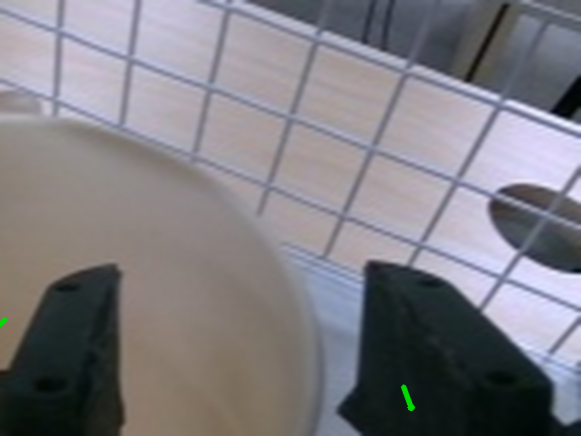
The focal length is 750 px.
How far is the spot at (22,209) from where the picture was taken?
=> It's about 14.6 cm away.
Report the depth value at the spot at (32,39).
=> Close to 31.9 cm.
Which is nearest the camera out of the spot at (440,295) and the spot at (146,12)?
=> The nearer one is the spot at (440,295).
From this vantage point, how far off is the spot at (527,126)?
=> 36.7 cm, roughly.
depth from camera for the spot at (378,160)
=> It's 32.2 cm away.
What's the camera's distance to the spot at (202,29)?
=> It's 36.0 cm away.
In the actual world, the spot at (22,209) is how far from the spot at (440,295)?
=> That's roughly 8.9 cm.
